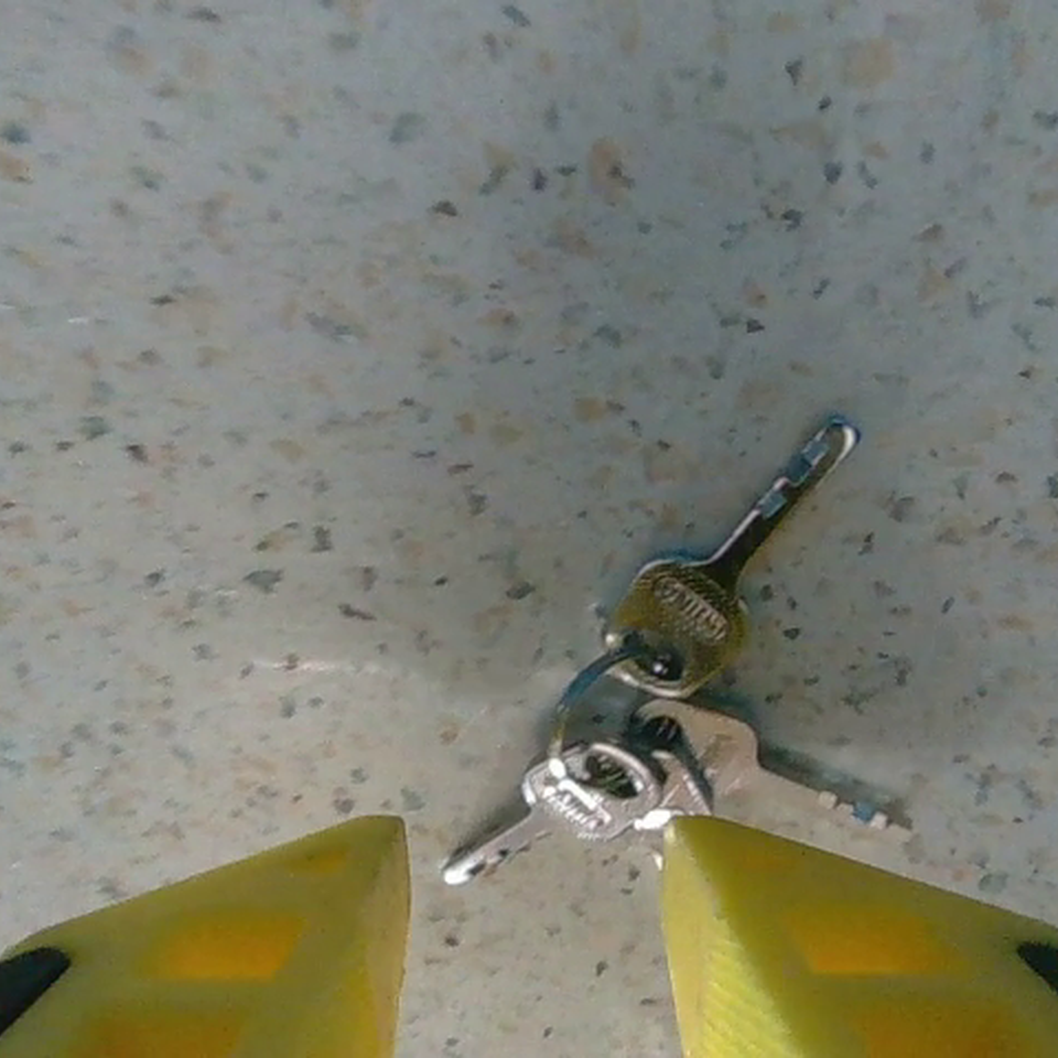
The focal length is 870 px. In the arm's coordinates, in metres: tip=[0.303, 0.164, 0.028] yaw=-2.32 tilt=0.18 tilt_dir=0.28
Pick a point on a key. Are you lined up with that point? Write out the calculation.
Key: pixel (682, 605)
Where the gripper would land: (555, 760)
Gap right in the picture ≈ 0.014 m
Gap up in the picture ≈ 0.023 m
Picture right, in the arm's axes = (cos(yaw), sin(yaw)) = (cos(-2.32), sin(-2.32)) = (-0.681, -0.732)
Picture up, in the arm's axes = (-sin(yaw), cos(yaw)) = (0.732, -0.681)
Move = gap right × picture right + gap up × picture up = 0.014 × (-0.681, -0.732) + 0.023 × (0.732, -0.681) = (0.007, -0.026) m
Goal = tip + move = (0.303, 0.164) + (0.007, -0.026) = (0.310, 0.138) m
Distance to move = √(0.007² + (-0.026)²) = 0.027 m
Lined up (within 0.02 m)? 0.027 ≥ 0.02, so no
